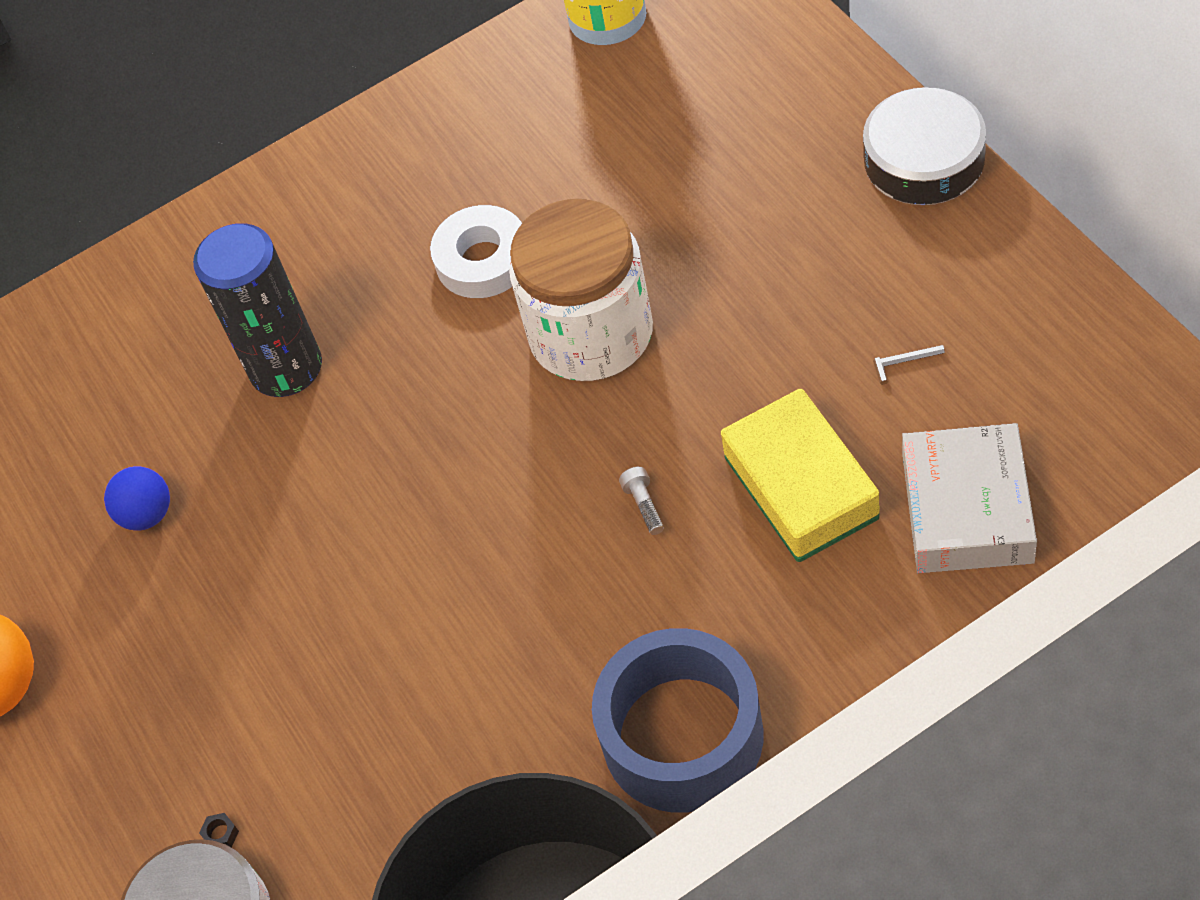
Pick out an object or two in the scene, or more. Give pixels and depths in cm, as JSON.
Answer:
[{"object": "jar", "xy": [580, 289], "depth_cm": 126.5}]

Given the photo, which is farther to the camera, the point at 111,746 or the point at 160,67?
the point at 160,67

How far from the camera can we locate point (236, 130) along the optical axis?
2.721 m

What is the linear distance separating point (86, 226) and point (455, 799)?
175.6 cm

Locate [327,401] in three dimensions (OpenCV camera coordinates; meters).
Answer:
(-0.189, -0.034, 1.368)

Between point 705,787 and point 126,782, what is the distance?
0.367m

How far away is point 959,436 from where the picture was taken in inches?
49.24

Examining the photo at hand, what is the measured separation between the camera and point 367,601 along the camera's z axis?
1.279 m

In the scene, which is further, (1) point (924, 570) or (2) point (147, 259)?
(2) point (147, 259)

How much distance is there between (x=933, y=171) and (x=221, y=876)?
26.10 inches

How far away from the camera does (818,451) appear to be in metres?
1.254

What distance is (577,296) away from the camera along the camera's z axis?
1.267 metres

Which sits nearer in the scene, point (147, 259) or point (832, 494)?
point (832, 494)

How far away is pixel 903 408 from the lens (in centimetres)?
130.2

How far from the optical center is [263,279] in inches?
50.11

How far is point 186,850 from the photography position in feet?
3.822

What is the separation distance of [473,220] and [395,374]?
129mm

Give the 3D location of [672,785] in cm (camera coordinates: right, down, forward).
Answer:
(4.2, 19.3, 113.8)
